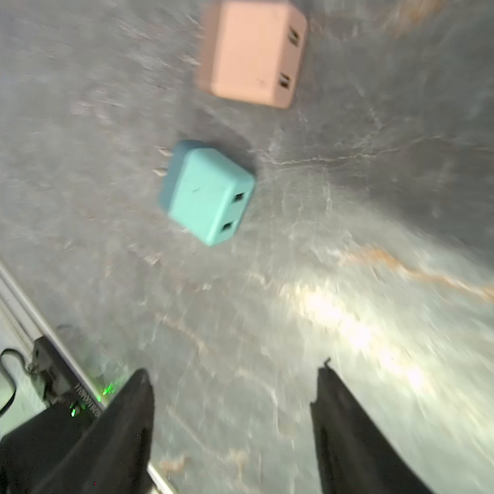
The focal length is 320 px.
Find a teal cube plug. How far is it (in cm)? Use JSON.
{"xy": [207, 186], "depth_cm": 16.6}
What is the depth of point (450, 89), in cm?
12.3
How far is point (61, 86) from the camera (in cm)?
27.7
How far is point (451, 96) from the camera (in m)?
0.124
